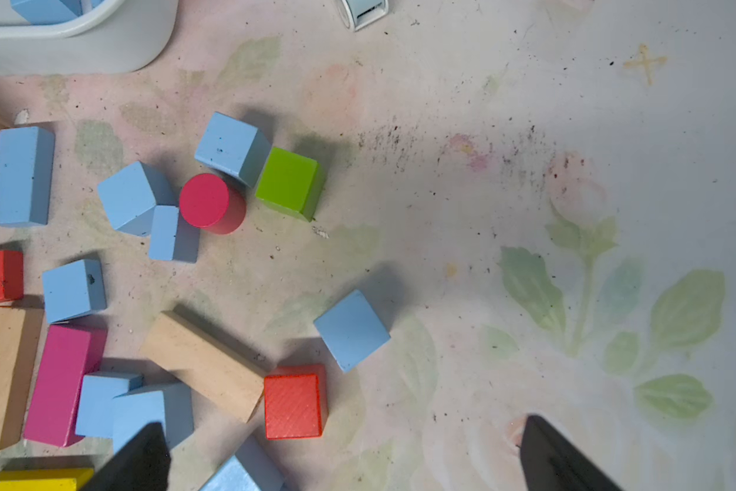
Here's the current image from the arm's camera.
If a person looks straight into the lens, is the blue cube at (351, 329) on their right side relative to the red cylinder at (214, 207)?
No

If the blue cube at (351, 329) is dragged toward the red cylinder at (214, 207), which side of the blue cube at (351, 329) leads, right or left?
Left

